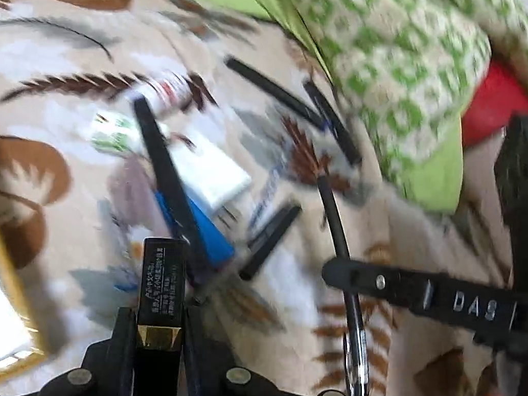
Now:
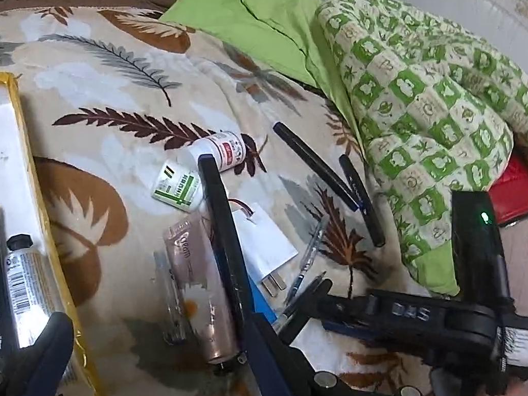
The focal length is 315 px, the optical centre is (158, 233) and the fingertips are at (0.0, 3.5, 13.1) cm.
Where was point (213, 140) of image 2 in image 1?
[151, 83]
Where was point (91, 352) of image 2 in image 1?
[37, 311]
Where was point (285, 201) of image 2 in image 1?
[240, 131]
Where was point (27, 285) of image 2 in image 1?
out of view
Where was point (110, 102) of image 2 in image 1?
[50, 71]
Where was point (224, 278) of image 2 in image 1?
[167, 217]
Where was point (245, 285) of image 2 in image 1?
[189, 222]
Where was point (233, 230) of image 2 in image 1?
[172, 168]
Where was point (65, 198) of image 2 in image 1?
[9, 168]
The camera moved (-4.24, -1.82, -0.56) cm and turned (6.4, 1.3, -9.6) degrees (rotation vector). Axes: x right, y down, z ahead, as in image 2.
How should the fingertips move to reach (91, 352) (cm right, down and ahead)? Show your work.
Match in image 1: (37, 311)
Lens distortion: large, but it mostly cancels out here
Without the rotation = (37, 311) rotated by (-6.4, -1.3, 9.6) degrees = (10, 327)
Shift in x = 10 - 91 = -81 px
Pixels from centre = 10 - 158 = -148 px
Depth = (focal length * move right - pixels from centre * move ahead) / shift = (315 * (-4.24) - (-148) * (-0.56)) / (-81) = (-1335.6 - 82.88) / (-81) = -1418.48 / (-81) = 17.5 cm
Right of the camera ~ -4.0 cm
Down from the camera ~ 7.1 cm
From the fingertips = (right, down, depth) - fingertips = (-4.0, 7.1, 17.5) - (0.0, 3.5, 13.1) = (-4.0, 3.6, 4.4) cm
Between the fingers? no
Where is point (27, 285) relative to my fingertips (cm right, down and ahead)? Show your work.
Match in image 1: out of view, so can't triangulate
Depth ~ 16.5 cm
Right of the camera ~ -7.4 cm
Down from the camera ~ 2.9 cm
From the fingertips = (right, down, depth) - fingertips = (-7.4, 2.9, 16.5) - (0.0, 3.5, 13.1) = (-7.4, -0.6, 3.4) cm
Between the fingers? no
